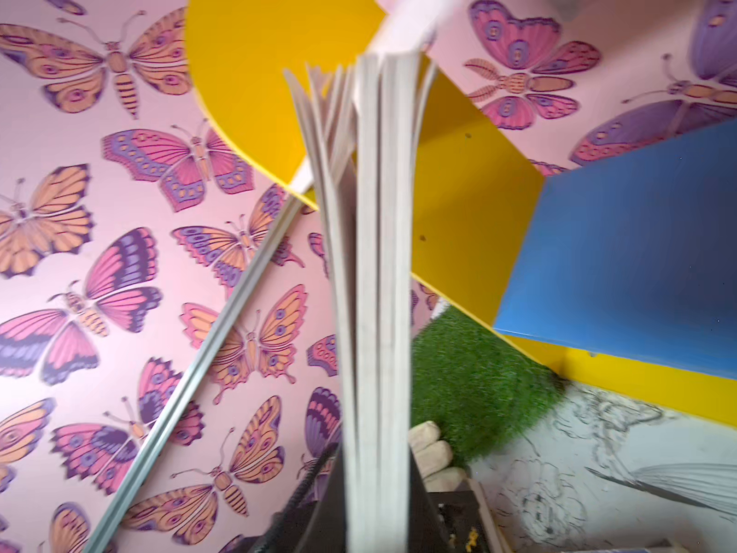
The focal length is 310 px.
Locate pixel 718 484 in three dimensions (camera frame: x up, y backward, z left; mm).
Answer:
(-164, -264, -297)

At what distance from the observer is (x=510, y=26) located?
0.398m

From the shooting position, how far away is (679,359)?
0.684 feet

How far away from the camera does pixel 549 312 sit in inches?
12.02

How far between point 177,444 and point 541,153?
2.788 ft

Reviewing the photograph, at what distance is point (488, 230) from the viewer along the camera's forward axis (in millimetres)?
360

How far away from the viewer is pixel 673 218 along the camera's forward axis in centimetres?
25.0

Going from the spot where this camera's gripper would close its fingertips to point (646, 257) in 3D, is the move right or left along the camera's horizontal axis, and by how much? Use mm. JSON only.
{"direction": "right", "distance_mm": 230}

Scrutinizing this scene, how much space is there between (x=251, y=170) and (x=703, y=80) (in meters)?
0.684

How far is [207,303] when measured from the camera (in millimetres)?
620

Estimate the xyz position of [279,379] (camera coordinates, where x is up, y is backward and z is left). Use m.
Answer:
(-0.205, -0.672, 0.189)

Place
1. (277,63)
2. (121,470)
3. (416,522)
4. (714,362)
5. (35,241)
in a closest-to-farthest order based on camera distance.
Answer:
(416,522) < (714,362) < (277,63) < (35,241) < (121,470)

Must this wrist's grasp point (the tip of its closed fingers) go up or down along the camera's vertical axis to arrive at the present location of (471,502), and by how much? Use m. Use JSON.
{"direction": "down", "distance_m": 0.184}

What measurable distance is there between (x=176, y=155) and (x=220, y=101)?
429 millimetres

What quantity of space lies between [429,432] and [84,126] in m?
0.763

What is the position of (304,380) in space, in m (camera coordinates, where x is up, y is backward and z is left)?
(-0.213, -0.692, 0.141)

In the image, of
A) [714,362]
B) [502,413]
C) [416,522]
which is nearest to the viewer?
[416,522]

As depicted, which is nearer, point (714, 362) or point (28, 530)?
point (714, 362)

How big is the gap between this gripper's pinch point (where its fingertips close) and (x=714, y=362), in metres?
0.238

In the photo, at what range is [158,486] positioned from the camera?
60.3cm

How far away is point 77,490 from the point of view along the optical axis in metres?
0.560

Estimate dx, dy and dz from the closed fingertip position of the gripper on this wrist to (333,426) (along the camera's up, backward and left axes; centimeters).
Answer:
(-27.3, -62.5, 8.0)

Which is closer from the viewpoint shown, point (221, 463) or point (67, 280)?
point (67, 280)

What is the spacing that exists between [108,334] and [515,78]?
0.791 metres

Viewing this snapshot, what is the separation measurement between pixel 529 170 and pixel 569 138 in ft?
0.600

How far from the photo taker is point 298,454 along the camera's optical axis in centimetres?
69.4
